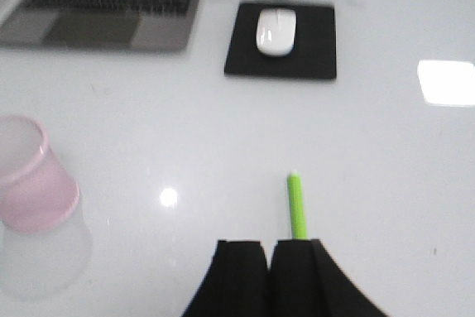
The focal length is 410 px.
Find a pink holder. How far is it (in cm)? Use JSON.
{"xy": [39, 194], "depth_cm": 39.2}
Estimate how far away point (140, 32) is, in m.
0.615
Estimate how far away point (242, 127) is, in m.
0.517
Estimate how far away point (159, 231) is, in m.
0.432
